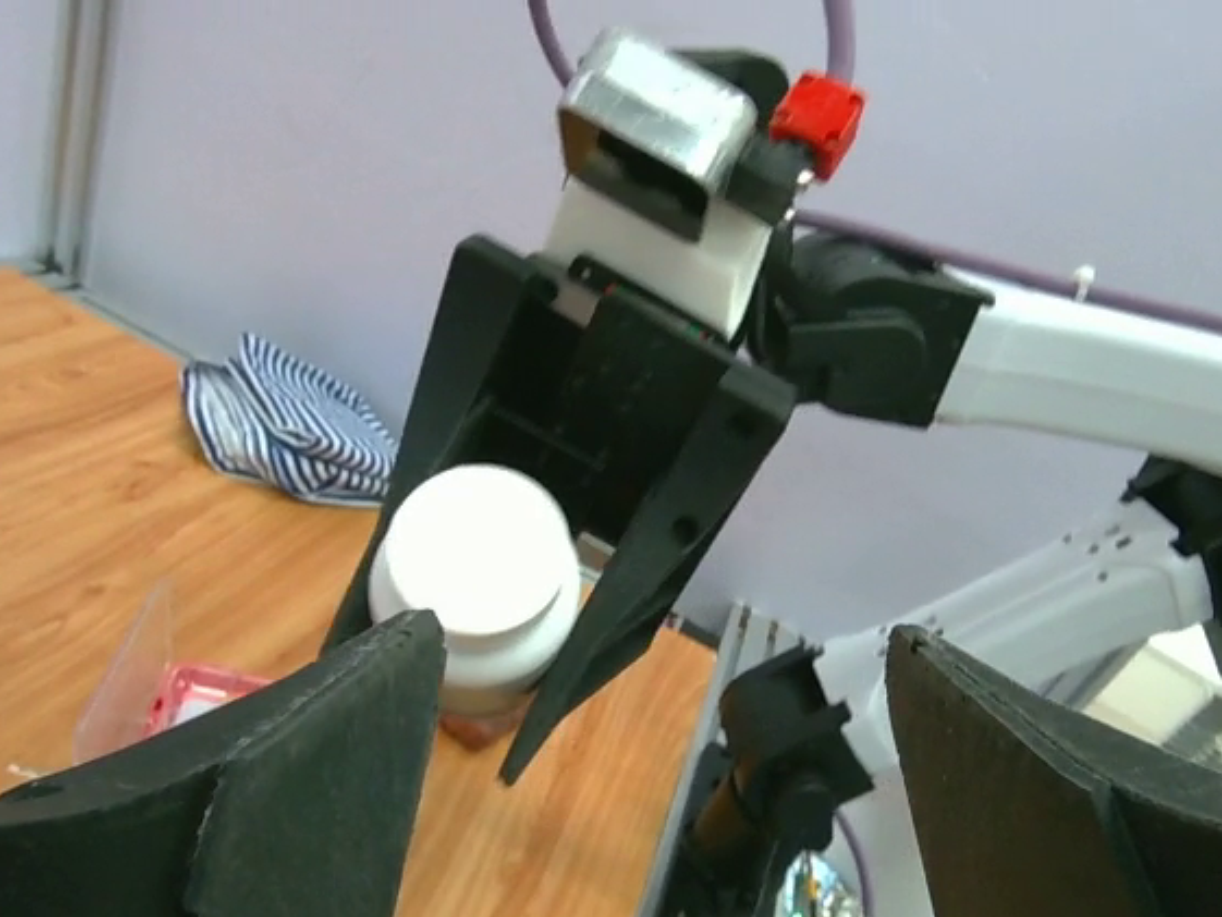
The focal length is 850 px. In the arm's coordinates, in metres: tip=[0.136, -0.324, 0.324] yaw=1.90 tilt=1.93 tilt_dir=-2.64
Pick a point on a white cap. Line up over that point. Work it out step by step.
White cap: at (480, 539)
Where the gripper would land: below the picture
Error right in the picture: about -0.035 m
Error up in the picture: about 0.037 m
Picture right, in the arm's axes = (cos(yaw), sin(yaw)) = (cos(1.90), sin(1.90)) = (-0.323, 0.946)
Picture up, in the arm's axes = (-sin(yaw), cos(yaw)) = (-0.946, -0.323)
Move = error right * picture right + error up * picture up = -0.035 * (-0.323, 0.946) + 0.037 * (-0.946, -0.323) = (-0.024, -0.045) m
Goal = tip + move = (0.136, -0.324) + (-0.024, -0.045) = (0.112, -0.369) m
Distance to move = sqrt((-0.024)^2 + (-0.045)^2) = 0.051 m
Already lined up (within 0.02 m)? 0.051 >= 0.02, so no
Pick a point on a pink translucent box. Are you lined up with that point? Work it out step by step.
Pink translucent box: at (147, 695)
Where the gripper would land: below the picture
Error right in the picture: about -0.174 m
Error up in the picture: about 0.234 m
Picture right, in the arm's axes = (cos(yaw), sin(yaw)) = (cos(1.90), sin(1.90)) = (-0.323, 0.946)
Picture up, in the arm's axes = (-sin(yaw), cos(yaw)) = (-0.946, -0.323)
Move = error right * picture right + error up * picture up = -0.174 * (-0.323, 0.946) + 0.234 * (-0.946, -0.323) = (-0.165, -0.240) m
Goal = tip + move = (0.136, -0.324) + (-0.165, -0.240) = (-0.029, -0.564) m
Distance to move = sqrt((-0.165)^2 + (-0.240)^2) = 0.291 m
Lined up (within 0.02 m)? 0.291 >= 0.02, so no
